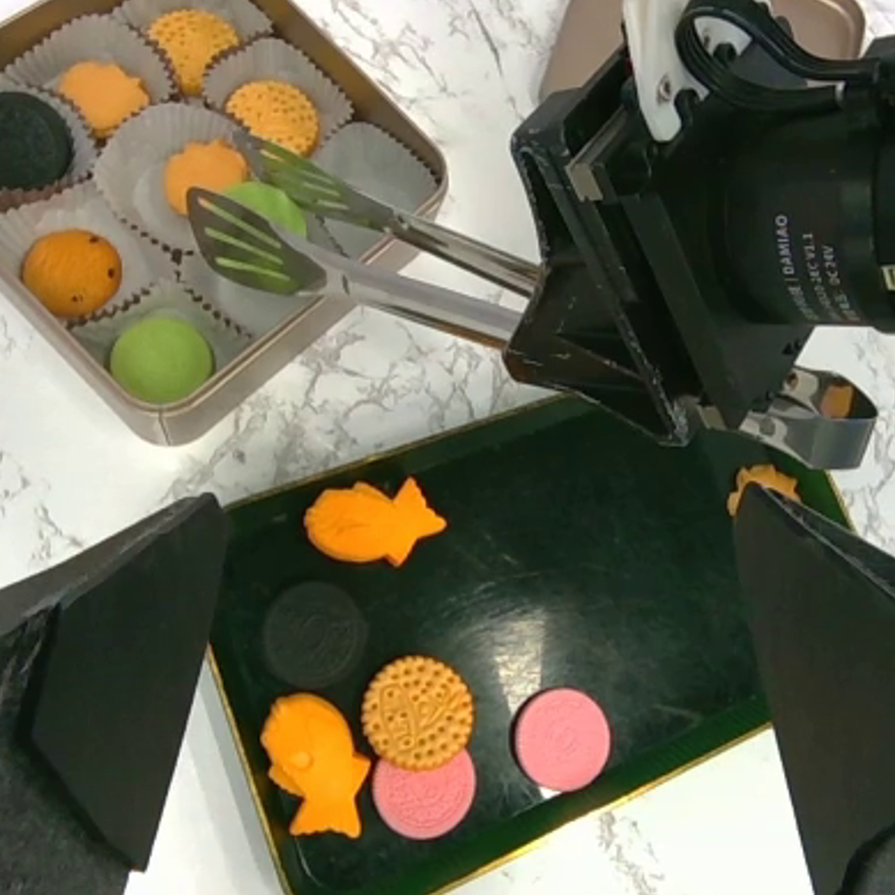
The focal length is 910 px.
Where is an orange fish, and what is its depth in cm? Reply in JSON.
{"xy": [373, 525], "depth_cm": 40.4}
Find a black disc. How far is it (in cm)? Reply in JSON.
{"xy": [314, 633], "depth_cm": 38.9}
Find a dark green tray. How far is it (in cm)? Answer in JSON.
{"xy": [610, 560], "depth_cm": 44.3}
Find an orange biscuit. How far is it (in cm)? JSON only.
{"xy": [419, 707], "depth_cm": 38.9}
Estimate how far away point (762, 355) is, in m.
0.232
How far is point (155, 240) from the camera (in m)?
0.427
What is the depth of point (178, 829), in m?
0.370
